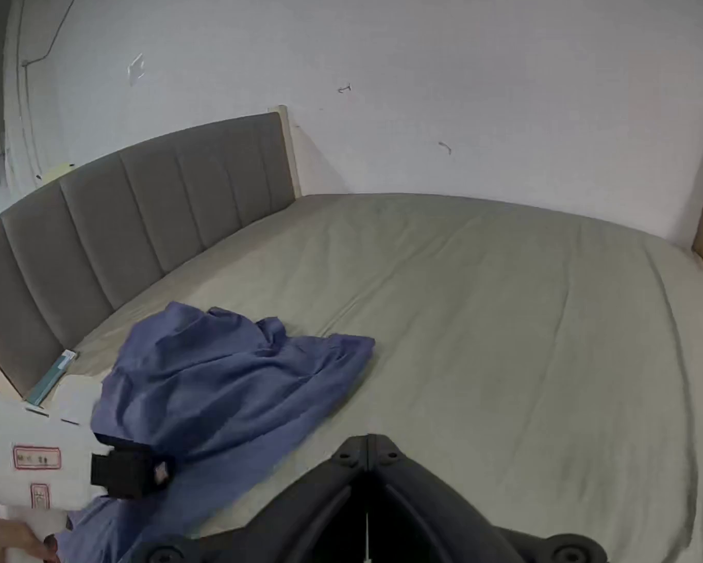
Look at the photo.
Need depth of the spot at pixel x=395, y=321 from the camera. 39.0 centimetres.
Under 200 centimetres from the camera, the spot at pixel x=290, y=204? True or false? True.
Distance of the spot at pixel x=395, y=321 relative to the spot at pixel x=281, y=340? 15.5 centimetres.
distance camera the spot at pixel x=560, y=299 38.4 centimetres.
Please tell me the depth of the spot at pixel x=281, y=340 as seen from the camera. 36.8 centimetres.
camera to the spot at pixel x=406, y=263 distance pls 52.9 centimetres.
